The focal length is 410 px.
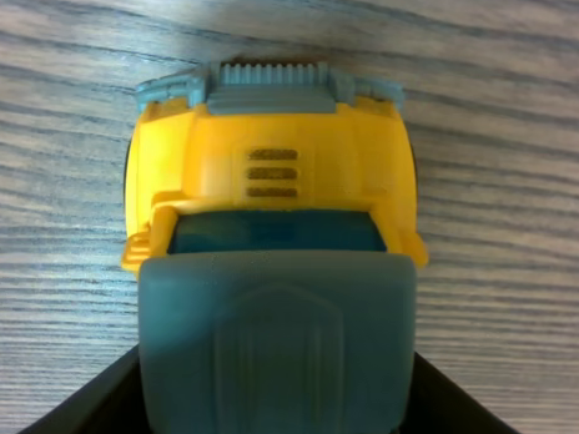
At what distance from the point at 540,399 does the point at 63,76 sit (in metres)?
0.198

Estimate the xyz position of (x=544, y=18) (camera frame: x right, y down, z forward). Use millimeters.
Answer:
(63, -50, 103)

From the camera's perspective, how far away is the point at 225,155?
2.76 inches

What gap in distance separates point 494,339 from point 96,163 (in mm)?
144

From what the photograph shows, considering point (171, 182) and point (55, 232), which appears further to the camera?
point (55, 232)

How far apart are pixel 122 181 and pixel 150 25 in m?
0.042

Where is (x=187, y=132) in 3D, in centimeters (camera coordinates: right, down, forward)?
(-1.8, -1.5, 7.2)

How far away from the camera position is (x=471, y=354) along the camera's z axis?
149 mm

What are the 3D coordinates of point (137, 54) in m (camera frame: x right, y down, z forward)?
(-0.038, -0.041, 0.099)

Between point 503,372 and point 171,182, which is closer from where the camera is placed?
point 171,182

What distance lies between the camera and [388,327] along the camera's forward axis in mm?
61

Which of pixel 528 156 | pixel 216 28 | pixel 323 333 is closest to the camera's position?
pixel 323 333

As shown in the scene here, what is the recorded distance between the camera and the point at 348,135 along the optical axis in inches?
2.84

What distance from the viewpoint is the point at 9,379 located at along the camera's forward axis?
5.47 inches

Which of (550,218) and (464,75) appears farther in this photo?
(550,218)

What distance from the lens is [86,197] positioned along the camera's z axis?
11.3cm

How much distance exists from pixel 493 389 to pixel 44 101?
0.589ft

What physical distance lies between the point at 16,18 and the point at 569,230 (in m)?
0.166

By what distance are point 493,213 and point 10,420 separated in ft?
0.613

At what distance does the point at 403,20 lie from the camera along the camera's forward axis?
0.101 meters

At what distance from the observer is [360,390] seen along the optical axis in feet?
0.205

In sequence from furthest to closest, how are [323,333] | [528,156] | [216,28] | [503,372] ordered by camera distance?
[503,372] → [528,156] → [216,28] → [323,333]

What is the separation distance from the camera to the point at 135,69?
0.329 feet
